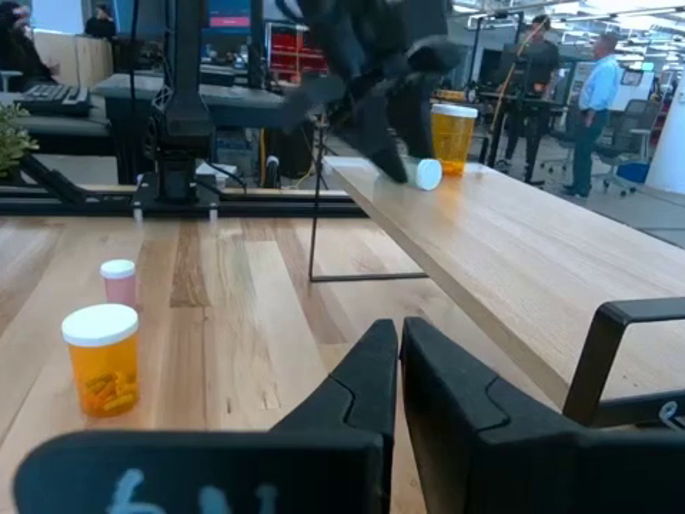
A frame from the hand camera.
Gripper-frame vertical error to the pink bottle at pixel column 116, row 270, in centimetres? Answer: down by 8.9 centimetres
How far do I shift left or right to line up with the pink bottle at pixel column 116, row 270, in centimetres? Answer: left by 21.2 centimetres
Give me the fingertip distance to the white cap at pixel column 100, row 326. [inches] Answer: 10.2 inches
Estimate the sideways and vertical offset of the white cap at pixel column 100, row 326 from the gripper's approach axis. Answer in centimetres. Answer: left by 17.5 centimetres, then down by 9.0 centimetres
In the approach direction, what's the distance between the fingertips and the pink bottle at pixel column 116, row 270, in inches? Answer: 10.5 inches
